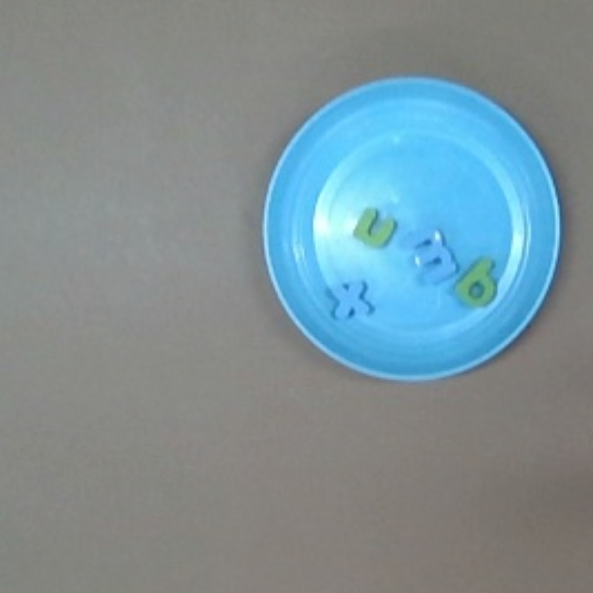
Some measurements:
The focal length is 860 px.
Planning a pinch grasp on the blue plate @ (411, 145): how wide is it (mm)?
200
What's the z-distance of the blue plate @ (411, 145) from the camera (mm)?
586
